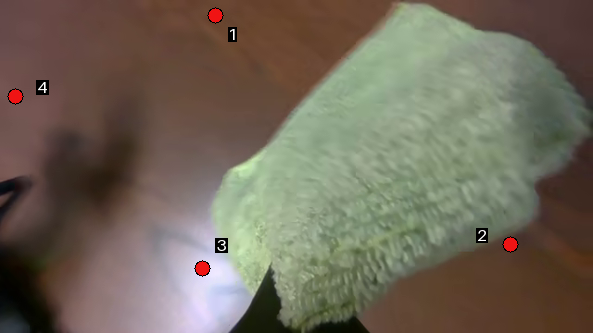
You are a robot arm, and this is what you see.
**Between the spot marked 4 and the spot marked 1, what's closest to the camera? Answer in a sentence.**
The spot marked 1 is in front.

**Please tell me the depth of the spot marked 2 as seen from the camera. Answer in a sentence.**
I'd estimate 26.0 centimeters.

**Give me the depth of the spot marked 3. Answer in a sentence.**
The depth is 32.2 centimeters.

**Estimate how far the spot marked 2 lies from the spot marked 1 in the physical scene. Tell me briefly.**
Approximately 39.1 centimeters.

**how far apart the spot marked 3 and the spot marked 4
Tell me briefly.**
~37.2 centimeters

